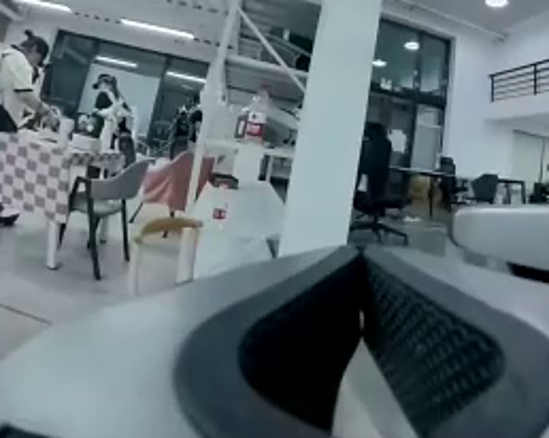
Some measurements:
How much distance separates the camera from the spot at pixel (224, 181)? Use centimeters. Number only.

269.8

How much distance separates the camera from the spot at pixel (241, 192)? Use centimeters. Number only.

263.0

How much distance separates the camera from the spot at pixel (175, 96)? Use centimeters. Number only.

479.3

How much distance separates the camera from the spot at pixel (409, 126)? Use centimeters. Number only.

531.7

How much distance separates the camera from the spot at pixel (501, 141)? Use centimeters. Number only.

542.7

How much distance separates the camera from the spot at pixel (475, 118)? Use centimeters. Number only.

527.2

